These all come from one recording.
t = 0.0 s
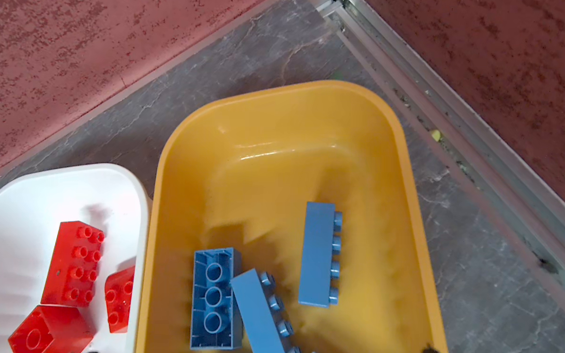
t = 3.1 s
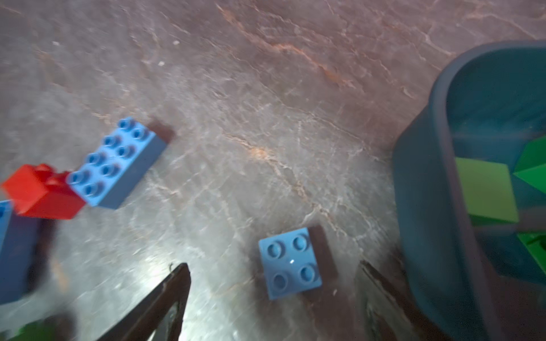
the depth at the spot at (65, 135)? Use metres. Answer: Approx. 0.180 metres
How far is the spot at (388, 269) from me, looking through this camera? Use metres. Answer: Approx. 0.129 metres
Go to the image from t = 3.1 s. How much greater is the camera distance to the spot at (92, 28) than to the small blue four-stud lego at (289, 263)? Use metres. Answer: Approx. 0.108 metres
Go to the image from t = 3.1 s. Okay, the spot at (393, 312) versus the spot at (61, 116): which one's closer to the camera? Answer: The spot at (393, 312)
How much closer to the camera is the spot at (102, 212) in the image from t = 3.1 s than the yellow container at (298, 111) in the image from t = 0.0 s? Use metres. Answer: 0.086 metres
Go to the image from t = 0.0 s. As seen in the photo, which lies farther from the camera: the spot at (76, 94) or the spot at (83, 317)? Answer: The spot at (76, 94)
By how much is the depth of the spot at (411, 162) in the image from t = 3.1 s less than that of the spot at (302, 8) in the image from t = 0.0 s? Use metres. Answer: 0.229 metres
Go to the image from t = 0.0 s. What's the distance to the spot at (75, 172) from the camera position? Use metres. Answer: Approx. 0.236 metres
